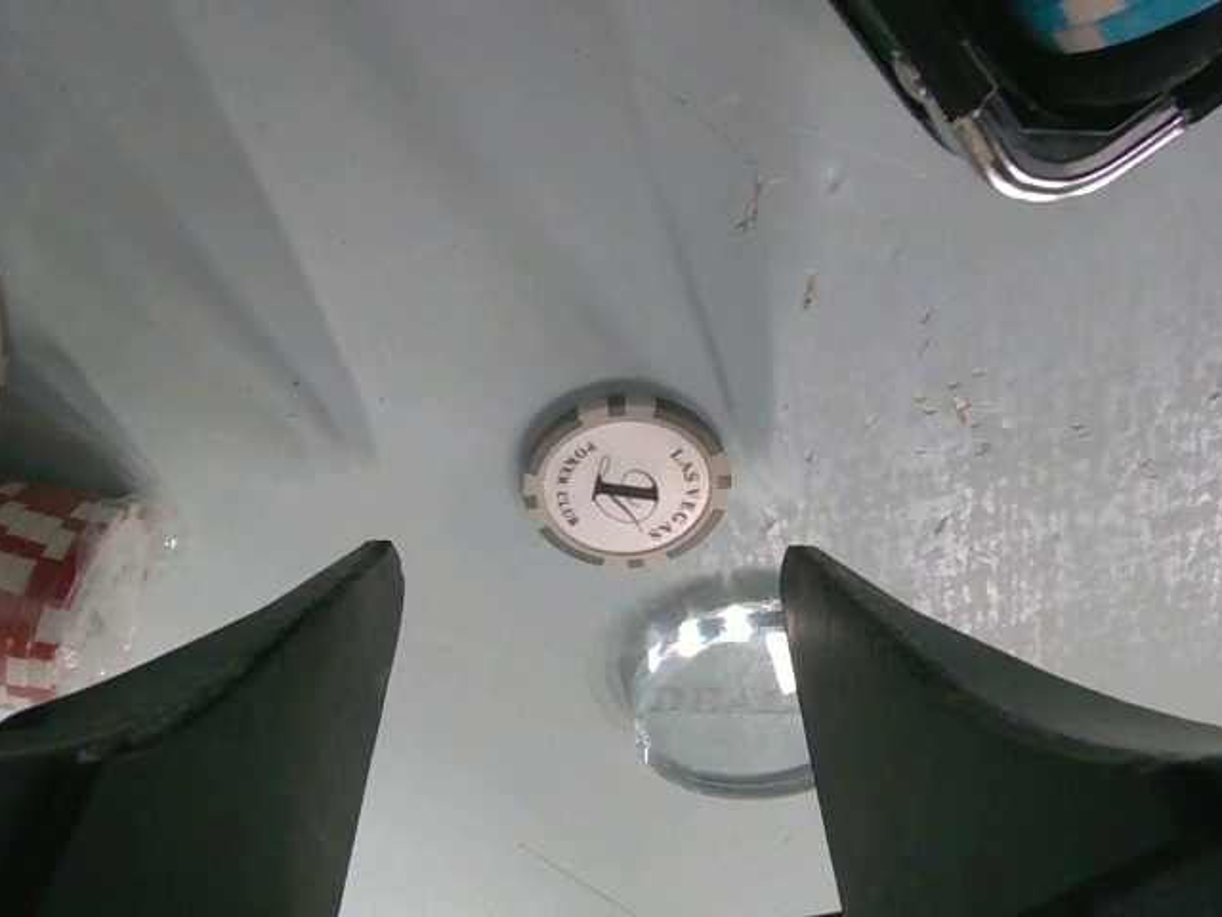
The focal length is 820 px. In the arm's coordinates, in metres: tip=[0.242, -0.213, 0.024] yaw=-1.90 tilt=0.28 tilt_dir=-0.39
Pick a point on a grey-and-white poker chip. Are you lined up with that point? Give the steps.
Grey-and-white poker chip: pixel (627, 476)
Where the gripper would land: (581, 507)
Gap right in the picture ~ 0.009 m
Gap up in the picture ~ 0.007 m
Picture right, in the arm's axes = (cos(yaw), sin(yaw)) = (cos(-1.90), sin(-1.90)) = (-0.323, -0.946)
Picture up, in the arm's axes = (-sin(yaw), cos(yaw)) = (0.946, -0.323)
Move = gap right * picture right + gap up * picture up = 0.009 * (-0.323, -0.946) + 0.007 * (0.946, -0.323) = (0.004, -0.011) m
Goal = tip + move = (0.242, -0.213) + (0.004, -0.011) = (0.246, -0.224) m
Distance to move = sqrt(0.004**2 + (-0.011)**2) = 0.012 m
Lined up (within 0.02 m)? 0.012 < 0.02, so yes
